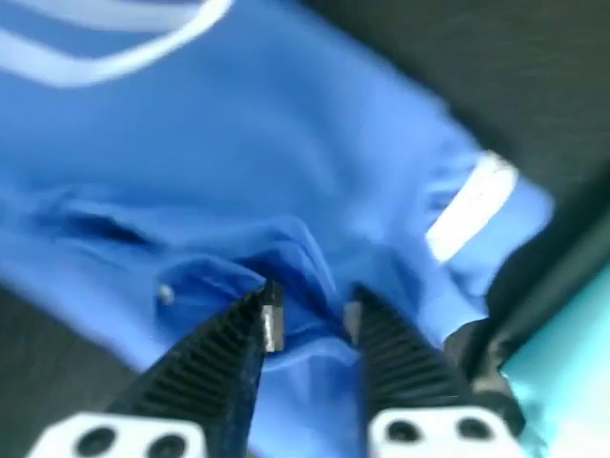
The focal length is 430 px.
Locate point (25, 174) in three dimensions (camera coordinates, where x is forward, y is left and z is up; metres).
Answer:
(0.124, 0.083, 0.016)

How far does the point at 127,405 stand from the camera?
0.263 feet

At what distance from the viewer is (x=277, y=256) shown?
0.136 metres

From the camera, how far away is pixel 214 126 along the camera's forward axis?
13.2 centimetres

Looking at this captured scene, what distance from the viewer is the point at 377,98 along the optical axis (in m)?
0.133

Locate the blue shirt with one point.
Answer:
(286, 152)

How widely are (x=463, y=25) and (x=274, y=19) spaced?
0.062 meters

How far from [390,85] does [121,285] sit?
0.102m

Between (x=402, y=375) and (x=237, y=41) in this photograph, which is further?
(x=237, y=41)

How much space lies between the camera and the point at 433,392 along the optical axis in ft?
0.281

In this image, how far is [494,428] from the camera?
75 millimetres

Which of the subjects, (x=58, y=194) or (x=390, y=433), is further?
(x=58, y=194)

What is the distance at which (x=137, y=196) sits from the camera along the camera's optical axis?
0.431ft

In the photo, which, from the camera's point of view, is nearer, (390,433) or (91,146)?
(390,433)

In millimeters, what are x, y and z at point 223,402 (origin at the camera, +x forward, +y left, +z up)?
(85, 18, -34)

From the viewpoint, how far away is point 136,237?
13.1 centimetres

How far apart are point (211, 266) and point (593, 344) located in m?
0.133

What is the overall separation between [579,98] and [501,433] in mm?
126
